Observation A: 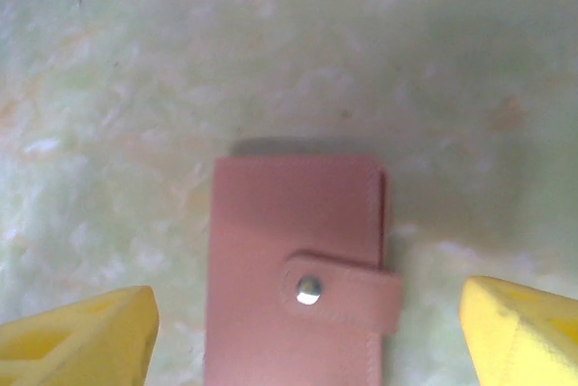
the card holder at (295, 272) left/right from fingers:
left: 0.3 cm
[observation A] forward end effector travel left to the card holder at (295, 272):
4.7 cm
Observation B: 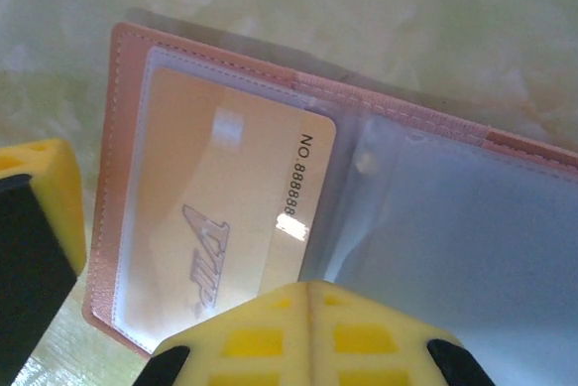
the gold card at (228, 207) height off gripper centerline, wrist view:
up: 1.2 cm
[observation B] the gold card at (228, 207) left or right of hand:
left
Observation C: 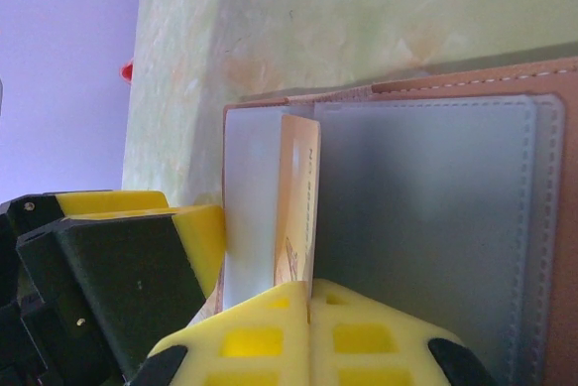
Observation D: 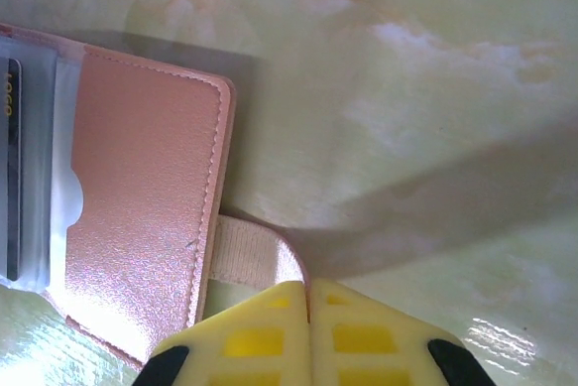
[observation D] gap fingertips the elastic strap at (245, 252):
3.2 cm
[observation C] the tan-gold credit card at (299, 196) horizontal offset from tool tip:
left: 0.2 cm
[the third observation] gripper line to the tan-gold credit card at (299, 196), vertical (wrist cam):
up: 2.1 cm
